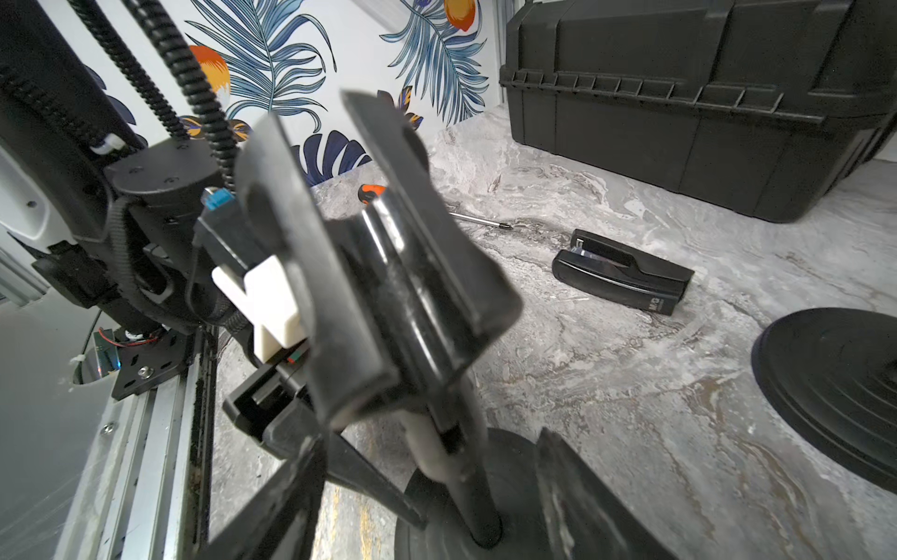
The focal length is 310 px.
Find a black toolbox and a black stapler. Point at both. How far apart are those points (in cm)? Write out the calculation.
Black toolbox: pixel (733, 101), depth ≈ 28.0 cm
Black stapler: pixel (602, 267), depth ≈ 27.8 cm
Offset in the image plane ≈ 18.1 cm
Depth offset = 28.0 - 27.8 = 0.2 cm
Straight-line distance = √(offset in the image plane² + depth offset²) = √(18.1² + 0.2²) = 18.1 cm
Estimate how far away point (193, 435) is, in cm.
28.2
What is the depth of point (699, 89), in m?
0.296
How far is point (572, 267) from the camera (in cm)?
29.1
